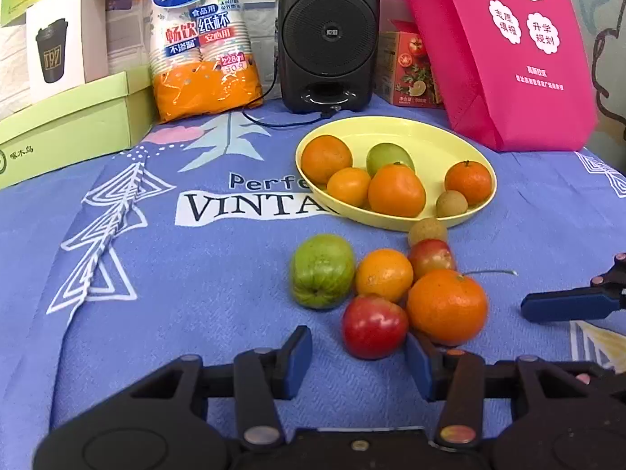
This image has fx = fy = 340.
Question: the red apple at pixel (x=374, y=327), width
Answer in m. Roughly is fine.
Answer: 0.03 m

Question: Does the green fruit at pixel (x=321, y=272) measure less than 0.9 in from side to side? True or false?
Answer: False

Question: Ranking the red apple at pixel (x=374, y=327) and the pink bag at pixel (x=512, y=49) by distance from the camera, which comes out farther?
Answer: The pink bag

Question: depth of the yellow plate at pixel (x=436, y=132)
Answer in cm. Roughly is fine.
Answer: 35 cm

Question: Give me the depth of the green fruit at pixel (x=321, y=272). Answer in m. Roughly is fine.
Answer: 0.17 m

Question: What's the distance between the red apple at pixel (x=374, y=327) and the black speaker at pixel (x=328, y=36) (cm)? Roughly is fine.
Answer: 36 cm

